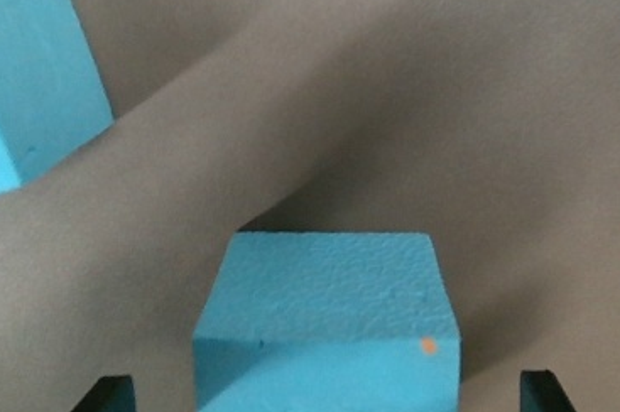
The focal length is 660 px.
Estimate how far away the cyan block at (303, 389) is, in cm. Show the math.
Real size ≈ 5.7 cm
Opposite edges: (196, 389), (456, 389)
Size in the image = 456 - 196 = 260 px
Distance = focal length * real size / size in the image = 660 * 5.7 / 260 = 14.5 cm
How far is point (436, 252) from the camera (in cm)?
20.0
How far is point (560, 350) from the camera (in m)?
0.210
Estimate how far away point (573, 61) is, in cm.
18.7
